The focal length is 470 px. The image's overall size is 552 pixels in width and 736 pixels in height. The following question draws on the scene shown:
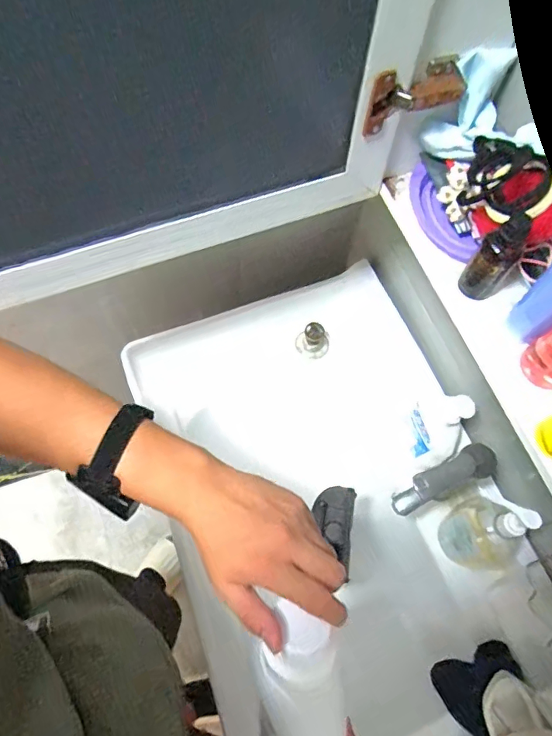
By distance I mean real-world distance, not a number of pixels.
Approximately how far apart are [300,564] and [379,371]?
0.55 meters

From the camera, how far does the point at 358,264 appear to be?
85.7 cm

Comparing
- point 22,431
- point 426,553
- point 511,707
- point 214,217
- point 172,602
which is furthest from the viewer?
point 172,602

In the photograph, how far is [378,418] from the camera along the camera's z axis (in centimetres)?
84.8

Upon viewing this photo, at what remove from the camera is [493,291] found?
0.47 meters

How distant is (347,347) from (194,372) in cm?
28.2

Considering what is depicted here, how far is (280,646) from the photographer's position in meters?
0.34

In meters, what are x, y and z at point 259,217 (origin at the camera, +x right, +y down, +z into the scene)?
(-0.017, -0.160, 0.496)

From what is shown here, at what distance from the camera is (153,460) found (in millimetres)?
393

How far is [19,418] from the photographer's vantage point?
1.189 feet

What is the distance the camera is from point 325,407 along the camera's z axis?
859mm

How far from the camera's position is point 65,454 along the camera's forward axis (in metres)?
0.38

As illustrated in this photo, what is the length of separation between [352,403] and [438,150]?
0.47m

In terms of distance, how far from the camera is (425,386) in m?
0.85

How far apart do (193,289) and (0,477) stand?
41.72 inches

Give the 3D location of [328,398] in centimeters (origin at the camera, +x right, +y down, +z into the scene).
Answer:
(9.6, 5.5, 85.7)

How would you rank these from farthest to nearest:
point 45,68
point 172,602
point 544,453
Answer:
1. point 172,602
2. point 544,453
3. point 45,68

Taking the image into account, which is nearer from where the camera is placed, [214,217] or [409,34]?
[409,34]

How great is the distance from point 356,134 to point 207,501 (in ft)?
1.21

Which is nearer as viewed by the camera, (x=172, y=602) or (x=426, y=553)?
(x=426, y=553)

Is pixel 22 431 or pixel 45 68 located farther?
pixel 22 431

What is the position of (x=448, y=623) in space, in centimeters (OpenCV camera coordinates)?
(25.4, 37.8, 69.1)

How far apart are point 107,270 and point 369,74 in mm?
304
